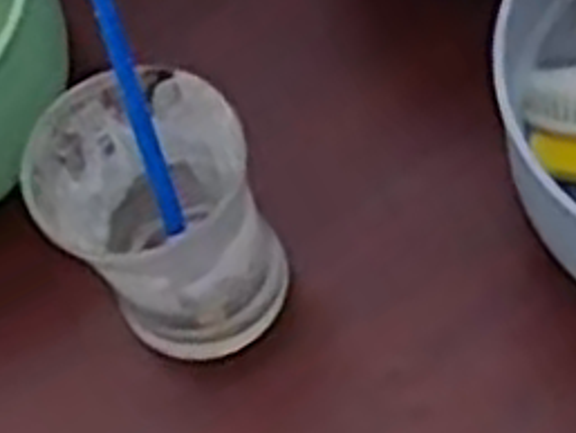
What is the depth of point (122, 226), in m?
0.31
